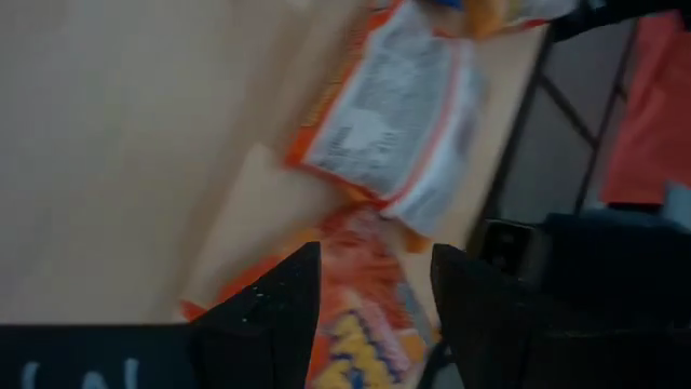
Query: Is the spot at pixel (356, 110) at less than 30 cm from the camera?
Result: Yes.
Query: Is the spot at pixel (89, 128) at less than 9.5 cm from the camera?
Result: No.
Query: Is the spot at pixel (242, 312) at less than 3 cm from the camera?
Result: No.
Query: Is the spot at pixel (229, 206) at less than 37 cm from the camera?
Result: Yes.
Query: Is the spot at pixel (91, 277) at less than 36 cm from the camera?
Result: Yes.
